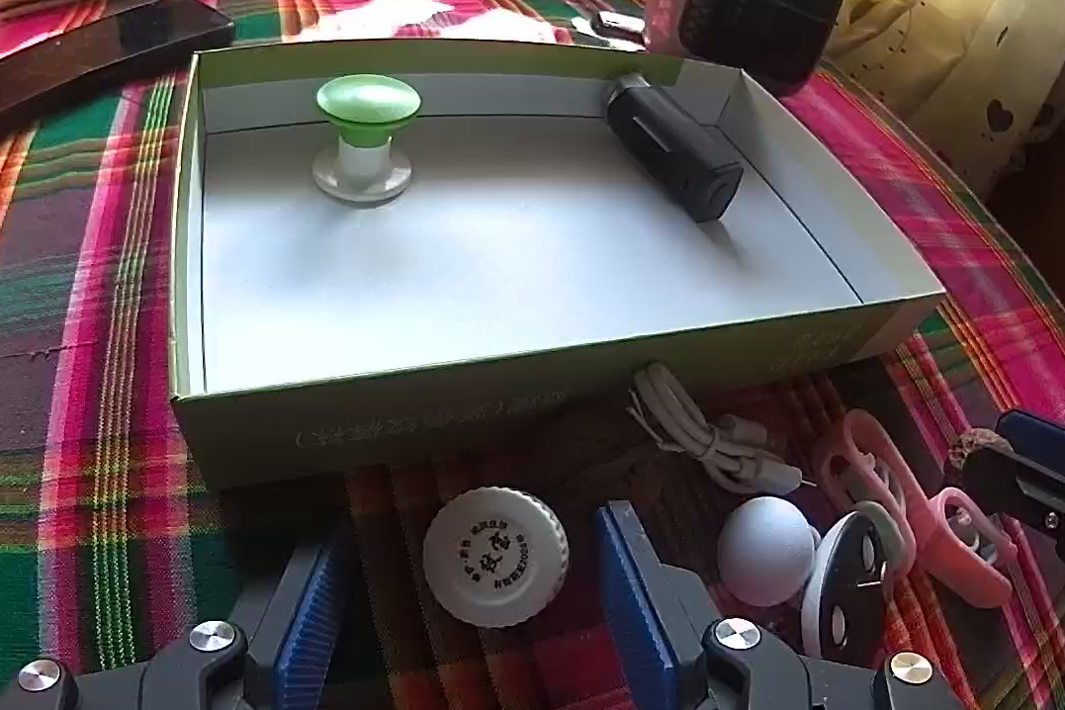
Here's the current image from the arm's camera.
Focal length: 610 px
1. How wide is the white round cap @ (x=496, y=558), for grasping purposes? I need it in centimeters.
2.8 cm
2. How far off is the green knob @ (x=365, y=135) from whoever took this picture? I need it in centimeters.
17.4 cm
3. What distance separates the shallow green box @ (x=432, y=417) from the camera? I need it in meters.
0.124 m
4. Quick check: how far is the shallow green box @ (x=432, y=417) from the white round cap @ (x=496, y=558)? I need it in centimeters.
3.2 cm
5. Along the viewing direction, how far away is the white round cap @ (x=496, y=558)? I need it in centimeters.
11.0 cm
